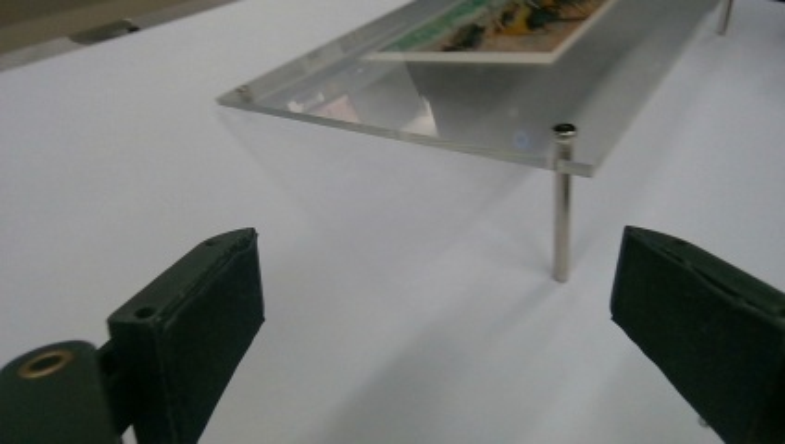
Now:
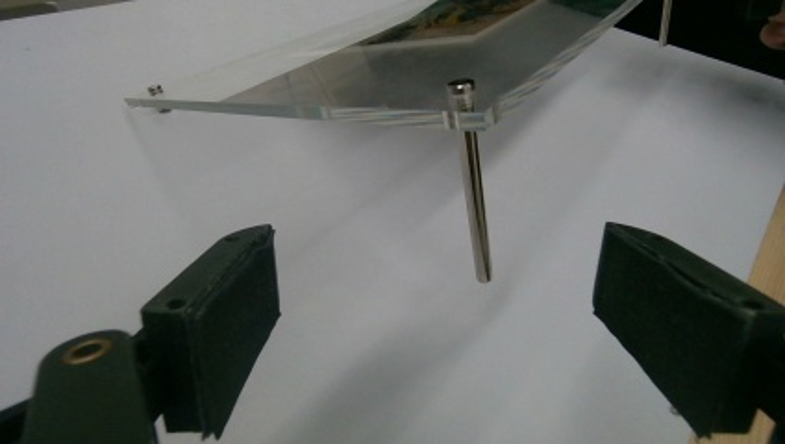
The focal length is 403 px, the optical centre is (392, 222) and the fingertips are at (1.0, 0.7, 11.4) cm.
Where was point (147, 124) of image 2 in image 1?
[240, 122]
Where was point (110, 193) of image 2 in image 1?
[215, 183]
